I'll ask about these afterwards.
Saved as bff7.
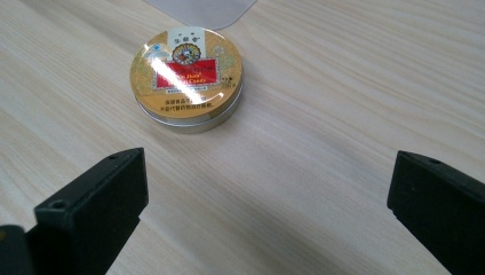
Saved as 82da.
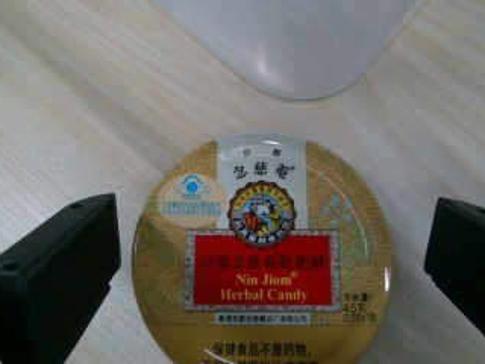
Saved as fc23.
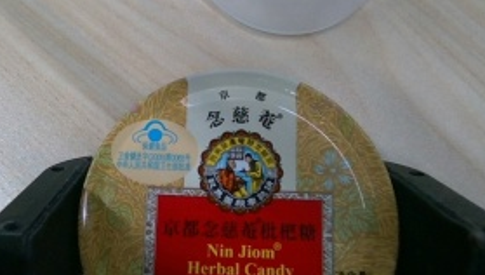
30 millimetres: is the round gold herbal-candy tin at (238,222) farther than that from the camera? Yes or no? Yes
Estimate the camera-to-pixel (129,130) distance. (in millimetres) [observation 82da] 118 millimetres
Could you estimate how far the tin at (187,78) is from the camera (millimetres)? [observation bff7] 150 millimetres
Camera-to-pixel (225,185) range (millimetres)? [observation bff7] 149 millimetres
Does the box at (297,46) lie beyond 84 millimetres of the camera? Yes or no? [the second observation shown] Yes
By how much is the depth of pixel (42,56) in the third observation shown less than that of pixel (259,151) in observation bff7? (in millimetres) 52 millimetres
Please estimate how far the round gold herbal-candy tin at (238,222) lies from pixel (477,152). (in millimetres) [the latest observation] 84 millimetres
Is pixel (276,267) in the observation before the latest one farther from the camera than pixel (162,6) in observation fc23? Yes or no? No
